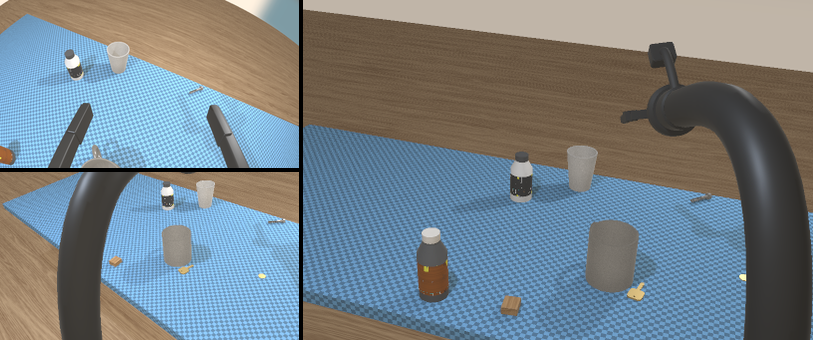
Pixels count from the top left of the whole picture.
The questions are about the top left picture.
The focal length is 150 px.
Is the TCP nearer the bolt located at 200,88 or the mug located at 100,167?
The mug
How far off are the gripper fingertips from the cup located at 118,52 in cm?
40.1 cm
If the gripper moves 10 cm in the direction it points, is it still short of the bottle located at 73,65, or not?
Yes
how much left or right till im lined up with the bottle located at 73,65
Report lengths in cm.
23.4 cm to the left
